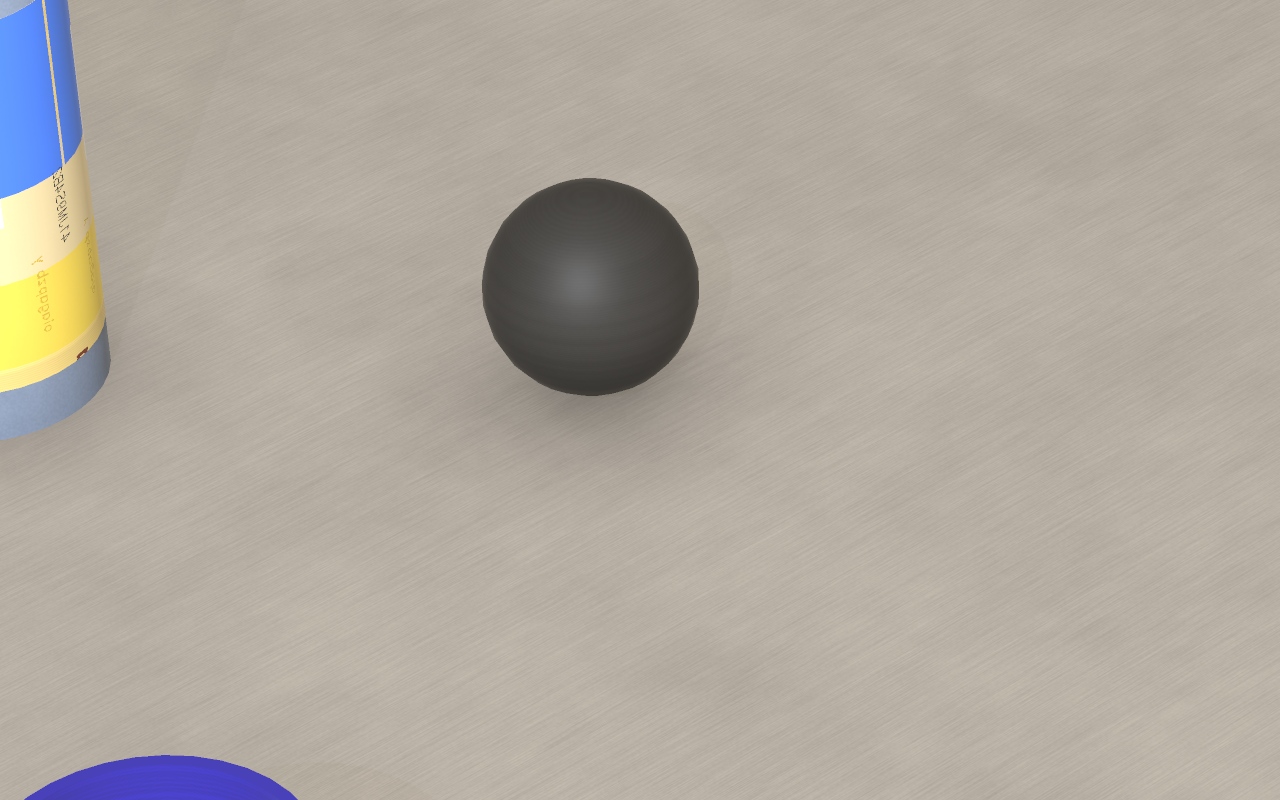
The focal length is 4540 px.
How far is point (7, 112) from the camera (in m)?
1.134
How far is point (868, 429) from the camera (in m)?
1.176
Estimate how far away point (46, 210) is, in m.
1.157
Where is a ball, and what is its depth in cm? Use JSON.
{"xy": [590, 287], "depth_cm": 115.5}
